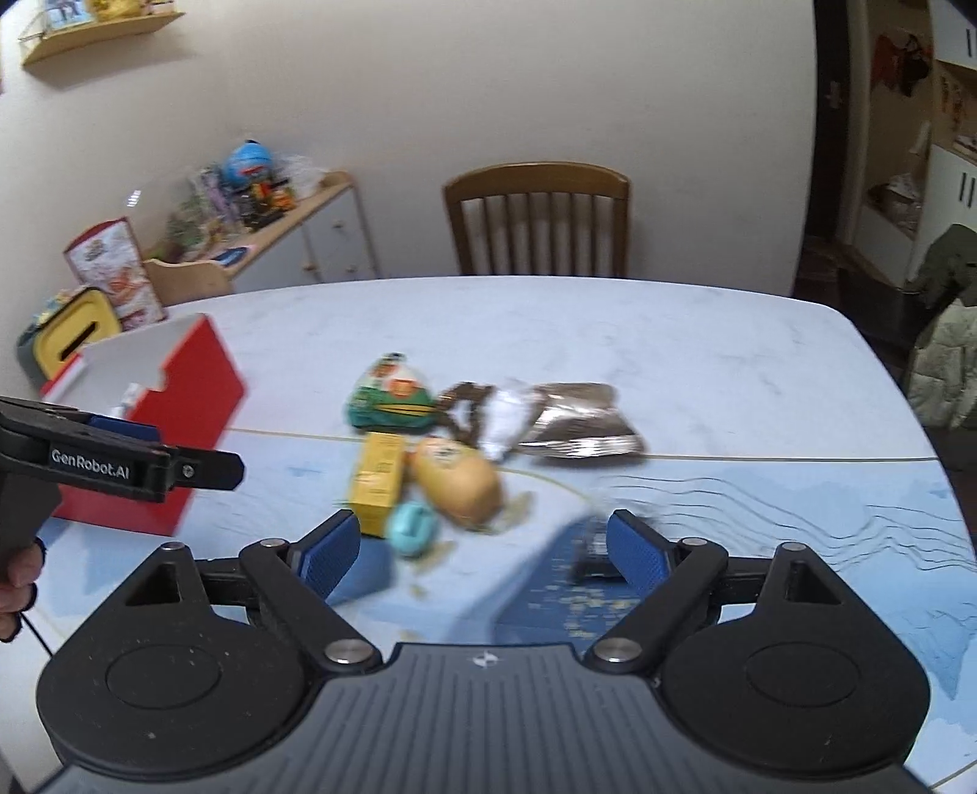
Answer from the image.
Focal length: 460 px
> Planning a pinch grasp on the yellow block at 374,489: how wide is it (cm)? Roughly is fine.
4 centimetres
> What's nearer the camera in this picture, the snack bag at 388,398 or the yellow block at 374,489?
The yellow block
